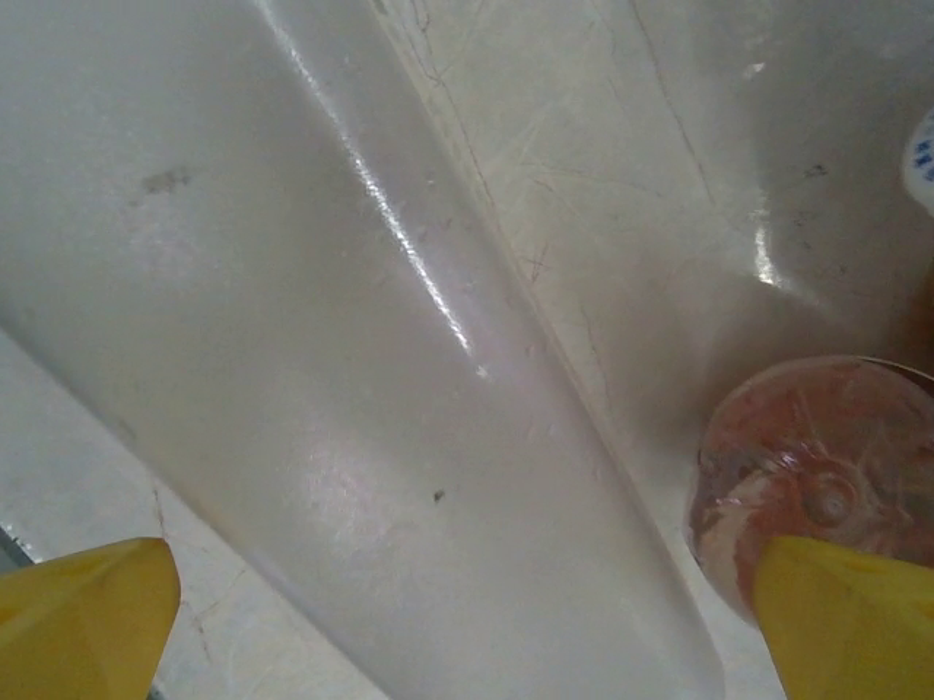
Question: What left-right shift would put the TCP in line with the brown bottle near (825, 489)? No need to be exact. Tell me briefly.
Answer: 0.07m to the right or so.

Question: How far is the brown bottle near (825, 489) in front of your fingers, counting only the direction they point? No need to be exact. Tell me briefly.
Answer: Roughly 0.02m.

